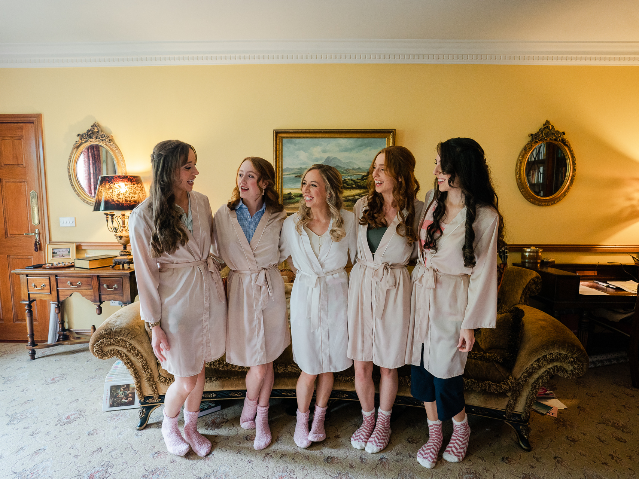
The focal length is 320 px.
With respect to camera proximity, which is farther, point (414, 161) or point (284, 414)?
point (284, 414)

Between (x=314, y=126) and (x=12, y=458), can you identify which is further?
(x=314, y=126)

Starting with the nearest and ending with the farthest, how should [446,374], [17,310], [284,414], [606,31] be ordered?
[446,374], [284,414], [606,31], [17,310]

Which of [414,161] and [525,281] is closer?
[414,161]

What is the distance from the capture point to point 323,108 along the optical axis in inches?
131

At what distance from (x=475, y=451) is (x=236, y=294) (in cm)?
167

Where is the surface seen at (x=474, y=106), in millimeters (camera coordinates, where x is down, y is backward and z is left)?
(-1359, -3278, -1581)

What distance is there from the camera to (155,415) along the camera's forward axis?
2278mm

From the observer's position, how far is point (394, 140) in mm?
3280

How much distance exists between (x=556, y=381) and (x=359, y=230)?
2.31 m

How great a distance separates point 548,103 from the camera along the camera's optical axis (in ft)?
10.7

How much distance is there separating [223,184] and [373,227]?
2.21 metres

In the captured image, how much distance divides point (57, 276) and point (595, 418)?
178 inches

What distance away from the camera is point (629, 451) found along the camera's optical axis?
1869 millimetres

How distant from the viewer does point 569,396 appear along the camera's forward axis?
2.43 m

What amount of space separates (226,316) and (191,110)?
8.14ft

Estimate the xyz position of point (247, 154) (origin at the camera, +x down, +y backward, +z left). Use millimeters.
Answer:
(-899, -3438, 756)

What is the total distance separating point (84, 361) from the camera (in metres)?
3.10

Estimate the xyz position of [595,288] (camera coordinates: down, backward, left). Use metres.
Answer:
(0.44, -2.90, -2.51)

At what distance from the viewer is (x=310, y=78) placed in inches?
129

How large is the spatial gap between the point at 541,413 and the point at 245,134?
137 inches

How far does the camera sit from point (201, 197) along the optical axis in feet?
6.04

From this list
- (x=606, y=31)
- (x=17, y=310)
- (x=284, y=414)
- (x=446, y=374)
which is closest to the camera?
(x=446, y=374)
